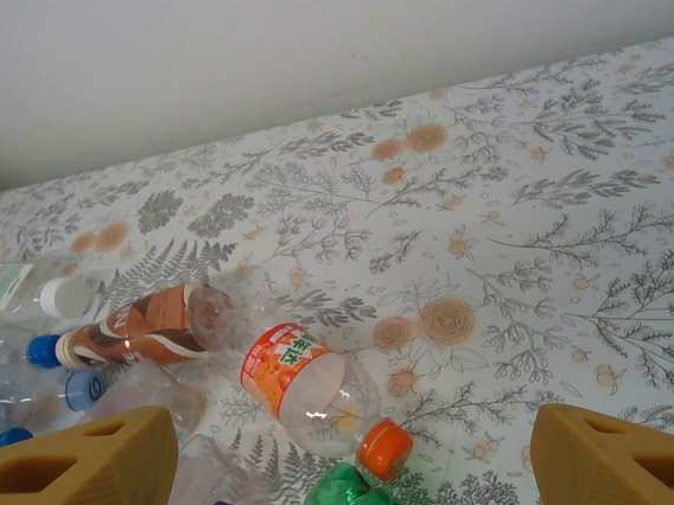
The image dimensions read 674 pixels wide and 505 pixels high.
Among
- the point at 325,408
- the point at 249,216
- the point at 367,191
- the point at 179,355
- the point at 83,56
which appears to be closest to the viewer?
the point at 325,408

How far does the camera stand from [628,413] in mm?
267

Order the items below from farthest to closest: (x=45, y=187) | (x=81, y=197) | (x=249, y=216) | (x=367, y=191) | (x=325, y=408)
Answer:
(x=45, y=187) > (x=81, y=197) > (x=249, y=216) > (x=367, y=191) > (x=325, y=408)

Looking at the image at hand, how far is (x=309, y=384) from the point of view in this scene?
283 mm

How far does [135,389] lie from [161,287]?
141mm

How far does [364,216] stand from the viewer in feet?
1.392

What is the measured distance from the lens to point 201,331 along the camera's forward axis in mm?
339

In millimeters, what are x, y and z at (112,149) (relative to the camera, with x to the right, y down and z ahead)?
(-316, -144, 666)

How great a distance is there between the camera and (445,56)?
523mm

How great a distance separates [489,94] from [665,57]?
0.157 metres

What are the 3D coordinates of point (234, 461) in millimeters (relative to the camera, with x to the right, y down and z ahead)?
(-62, 127, 281)

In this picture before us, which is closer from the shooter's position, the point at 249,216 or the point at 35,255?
the point at 249,216

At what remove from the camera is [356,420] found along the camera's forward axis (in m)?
0.271

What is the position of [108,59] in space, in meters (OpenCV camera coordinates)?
(-0.267, -0.226, 0.554)

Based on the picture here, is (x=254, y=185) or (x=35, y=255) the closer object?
(x=254, y=185)

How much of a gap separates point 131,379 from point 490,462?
25.1 cm

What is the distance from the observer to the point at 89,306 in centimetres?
47.1

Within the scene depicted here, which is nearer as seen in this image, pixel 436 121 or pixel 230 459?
pixel 230 459

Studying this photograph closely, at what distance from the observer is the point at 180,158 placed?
0.577m

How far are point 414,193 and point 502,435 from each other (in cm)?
21.9

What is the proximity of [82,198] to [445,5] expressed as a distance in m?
0.486

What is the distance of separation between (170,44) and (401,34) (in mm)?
260

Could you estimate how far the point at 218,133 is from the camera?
630mm
